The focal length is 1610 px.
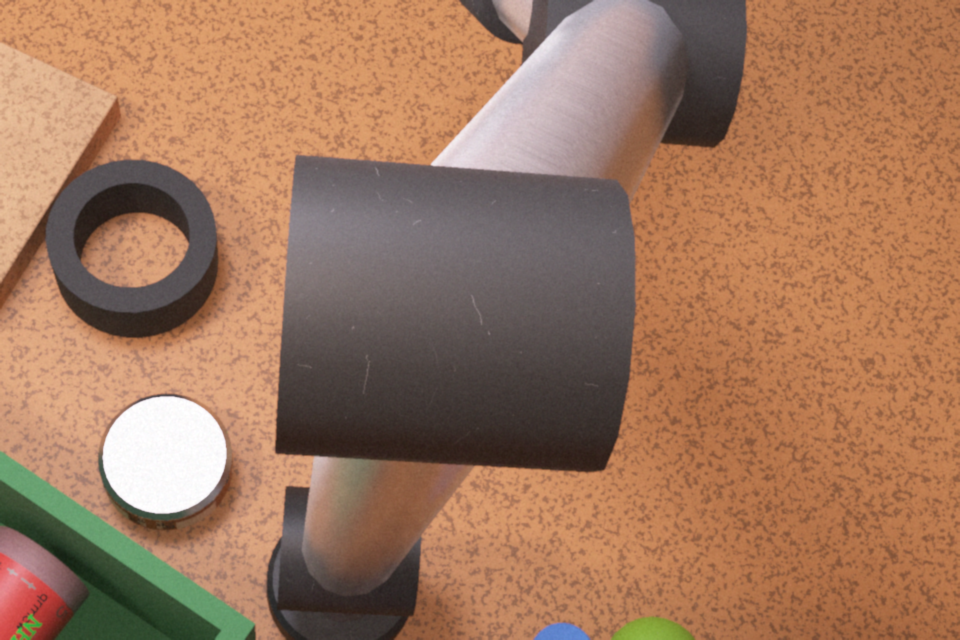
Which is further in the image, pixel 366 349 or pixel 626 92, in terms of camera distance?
pixel 626 92

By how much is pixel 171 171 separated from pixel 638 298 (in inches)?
13.35

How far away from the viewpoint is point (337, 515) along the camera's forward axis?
615mm

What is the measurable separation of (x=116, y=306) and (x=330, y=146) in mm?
208

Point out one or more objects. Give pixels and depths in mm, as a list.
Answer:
- can [165, 461]: 1030 mm

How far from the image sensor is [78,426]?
3.501ft

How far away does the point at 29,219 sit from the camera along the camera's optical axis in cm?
108.2

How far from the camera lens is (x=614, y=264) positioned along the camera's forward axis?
0.37 m

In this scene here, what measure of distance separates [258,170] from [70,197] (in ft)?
0.46

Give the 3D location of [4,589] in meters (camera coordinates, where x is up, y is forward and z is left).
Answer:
(-0.153, 0.912, 0.270)

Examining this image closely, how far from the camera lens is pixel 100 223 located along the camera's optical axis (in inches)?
43.99

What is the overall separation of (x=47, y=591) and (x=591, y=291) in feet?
2.10

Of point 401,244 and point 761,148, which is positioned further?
point 761,148

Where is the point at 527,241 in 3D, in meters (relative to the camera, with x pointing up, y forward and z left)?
(0.018, 0.367, -0.011)

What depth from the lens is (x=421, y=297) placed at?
36.0 cm

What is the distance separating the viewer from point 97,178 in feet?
3.55

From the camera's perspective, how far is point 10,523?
1.01 metres
